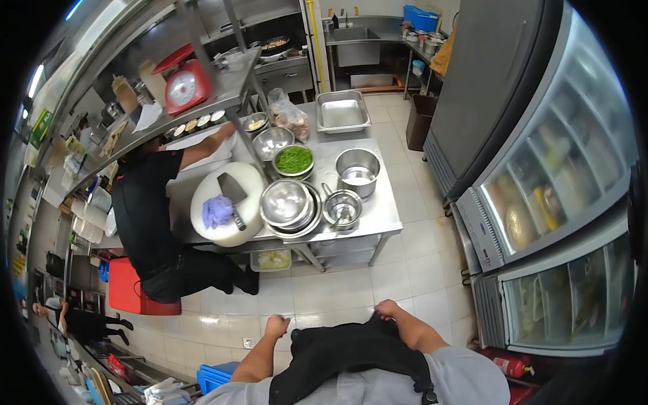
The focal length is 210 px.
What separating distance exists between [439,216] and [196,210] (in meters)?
1.659

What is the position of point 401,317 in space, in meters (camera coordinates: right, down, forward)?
(0.250, 0.367, 0.566)

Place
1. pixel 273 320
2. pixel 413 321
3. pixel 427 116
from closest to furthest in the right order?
pixel 413 321, pixel 273 320, pixel 427 116

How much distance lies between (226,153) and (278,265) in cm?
79.8

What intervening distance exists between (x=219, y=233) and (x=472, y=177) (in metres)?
1.416

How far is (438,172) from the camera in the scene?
1442 millimetres

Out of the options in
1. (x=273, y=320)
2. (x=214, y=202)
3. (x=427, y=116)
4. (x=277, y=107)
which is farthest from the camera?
(x=427, y=116)

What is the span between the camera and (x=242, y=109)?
4.158ft

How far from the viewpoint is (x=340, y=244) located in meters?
1.199

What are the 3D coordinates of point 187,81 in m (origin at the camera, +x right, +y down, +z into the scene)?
(-0.377, -0.341, 0.417)

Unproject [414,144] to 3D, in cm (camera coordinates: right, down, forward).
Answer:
(83.2, -54.0, 175.4)

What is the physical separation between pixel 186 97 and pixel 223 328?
169.4 centimetres

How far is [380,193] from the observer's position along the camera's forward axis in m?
0.835

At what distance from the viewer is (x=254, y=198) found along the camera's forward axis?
751mm

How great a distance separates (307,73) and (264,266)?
5.871ft

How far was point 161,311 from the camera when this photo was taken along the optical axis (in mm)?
1204

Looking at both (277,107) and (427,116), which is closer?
(277,107)

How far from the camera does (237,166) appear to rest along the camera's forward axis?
85.0 cm

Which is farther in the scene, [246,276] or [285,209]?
[246,276]

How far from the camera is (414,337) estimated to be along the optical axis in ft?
1.413

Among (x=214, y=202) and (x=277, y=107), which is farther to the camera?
(x=277, y=107)

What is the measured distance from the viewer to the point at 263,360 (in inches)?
17.22

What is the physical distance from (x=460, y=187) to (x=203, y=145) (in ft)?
5.062
